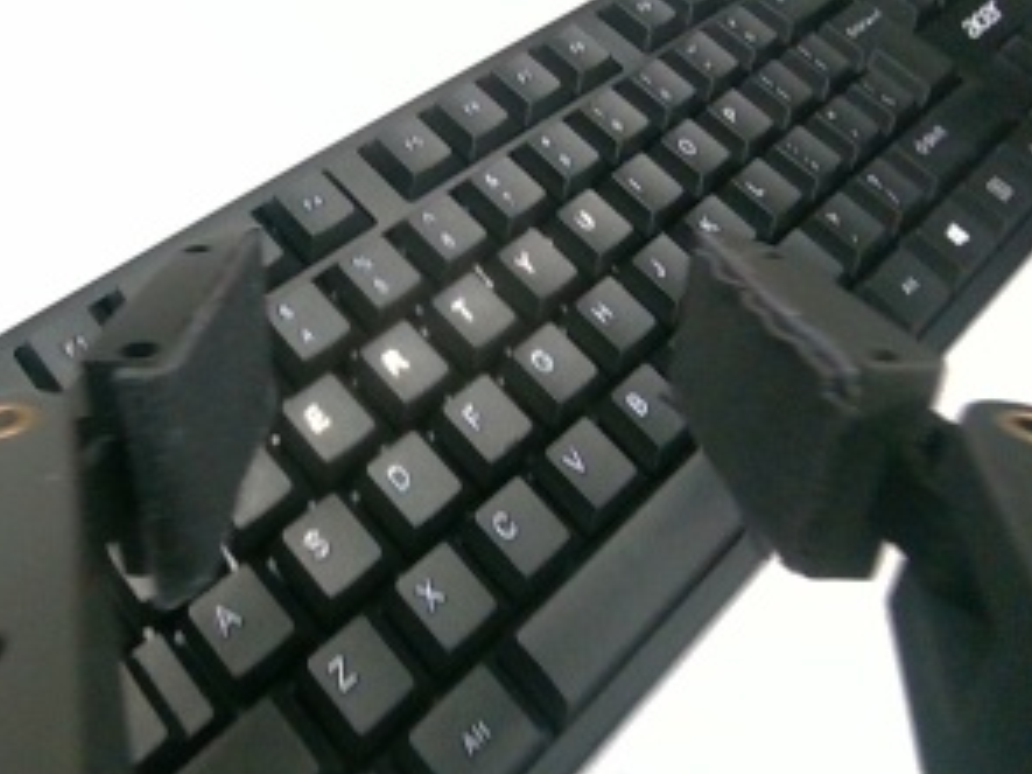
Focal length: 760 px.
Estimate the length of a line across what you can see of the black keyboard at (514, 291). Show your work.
Actual size ≈ 13.1 cm
Edges: (406, 102), (705, 624)
Apparent size = √((705 - 406)² + (624 - 102)²) = 602 px
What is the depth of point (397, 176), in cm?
17.3
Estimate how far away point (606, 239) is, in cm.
16.8
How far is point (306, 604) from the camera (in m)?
0.129
